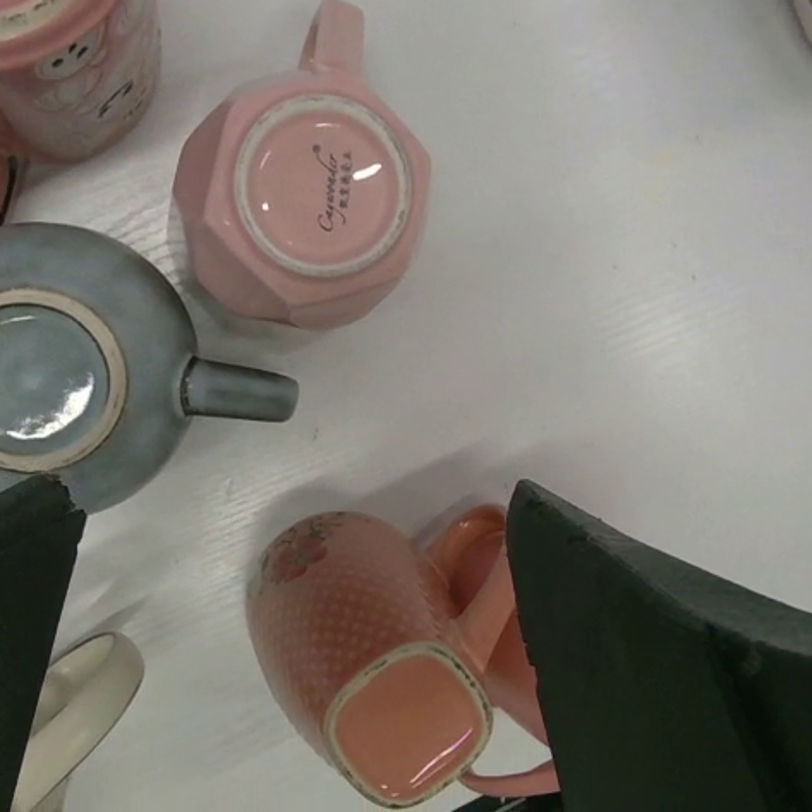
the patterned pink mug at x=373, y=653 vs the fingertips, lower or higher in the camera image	lower
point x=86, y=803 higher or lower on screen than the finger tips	lower
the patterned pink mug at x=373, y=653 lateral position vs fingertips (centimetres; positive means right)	2.4
